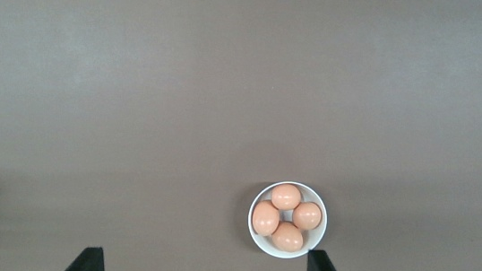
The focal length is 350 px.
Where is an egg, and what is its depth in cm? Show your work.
Pixel: (288, 239)
Edge pixels: (276, 230), (301, 246)
Size in the image = √((301 − 276)² + (246 − 230)²) = 30 px
Real size ≈ 4.4 cm
Distance = focal length × real size ÷ size in the image = 350 × 4.4 ÷ 30 = 51.3 cm
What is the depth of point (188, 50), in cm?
54.7
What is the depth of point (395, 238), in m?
0.575
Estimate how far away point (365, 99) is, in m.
0.554
